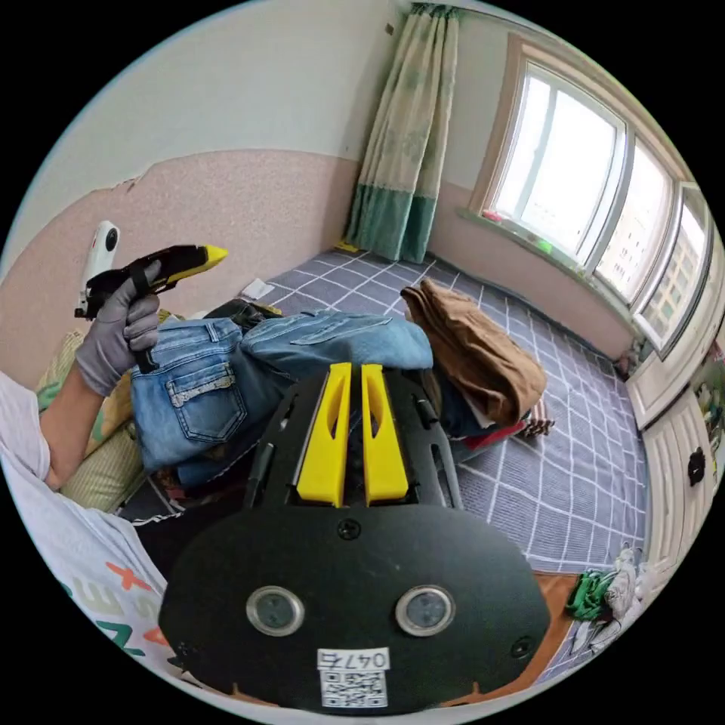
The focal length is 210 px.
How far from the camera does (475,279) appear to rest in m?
1.319

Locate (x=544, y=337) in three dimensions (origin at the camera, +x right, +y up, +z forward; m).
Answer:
(1.147, 0.184, 1.068)

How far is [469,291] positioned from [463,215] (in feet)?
1.756

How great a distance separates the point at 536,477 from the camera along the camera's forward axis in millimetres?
543

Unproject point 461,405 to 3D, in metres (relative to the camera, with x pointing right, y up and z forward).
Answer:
(0.189, -0.077, 0.390)

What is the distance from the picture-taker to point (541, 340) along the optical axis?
3.417 feet

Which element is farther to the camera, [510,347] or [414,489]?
[510,347]

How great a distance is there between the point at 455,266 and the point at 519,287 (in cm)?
51.3

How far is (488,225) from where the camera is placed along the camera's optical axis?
108.1 centimetres

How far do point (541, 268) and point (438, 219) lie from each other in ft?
2.677

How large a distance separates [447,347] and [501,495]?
50.4 centimetres

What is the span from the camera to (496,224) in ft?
3.466

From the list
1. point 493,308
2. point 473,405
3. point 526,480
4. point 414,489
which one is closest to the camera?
point 414,489

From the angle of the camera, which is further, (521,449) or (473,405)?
(521,449)

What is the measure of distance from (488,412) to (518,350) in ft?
0.765

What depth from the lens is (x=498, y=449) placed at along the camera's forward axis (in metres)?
0.597

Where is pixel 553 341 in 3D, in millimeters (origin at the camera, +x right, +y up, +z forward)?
(1255, 166, 1074)

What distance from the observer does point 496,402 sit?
0.343 metres

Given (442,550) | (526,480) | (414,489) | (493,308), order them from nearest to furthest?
(442,550) → (414,489) → (526,480) → (493,308)

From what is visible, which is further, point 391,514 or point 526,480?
point 526,480

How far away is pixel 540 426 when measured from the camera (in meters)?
0.596

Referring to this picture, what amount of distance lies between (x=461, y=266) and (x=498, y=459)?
52.38 inches

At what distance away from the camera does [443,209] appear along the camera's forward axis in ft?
3.776
